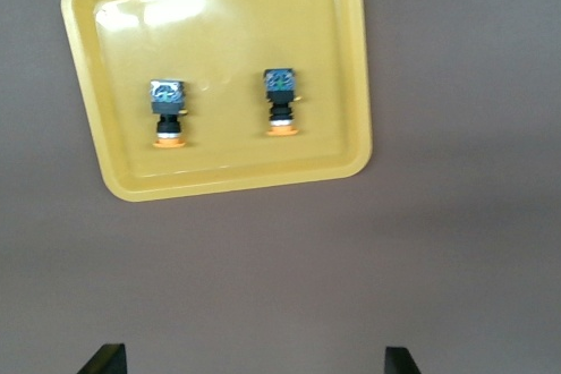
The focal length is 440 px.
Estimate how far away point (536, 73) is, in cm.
53.6
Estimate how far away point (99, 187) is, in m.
0.575
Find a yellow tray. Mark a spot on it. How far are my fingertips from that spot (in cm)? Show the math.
Where the fingertips would meet: at (260, 356), depth ≈ 16.4 cm
Yellow tray: at (229, 186), depth ≈ 55.6 cm
Forward = object depth - fingertip depth = 55.6 - 16.4 = 39.2 cm
Right of the fingertips ≈ -6.5 cm
Down from the fingertips ≈ -7.3 cm
Distance = √(forward² + right² + down²) = √(39.2² + (-6.5)² + (-7.3)²) = 40.4 cm
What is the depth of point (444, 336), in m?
0.643
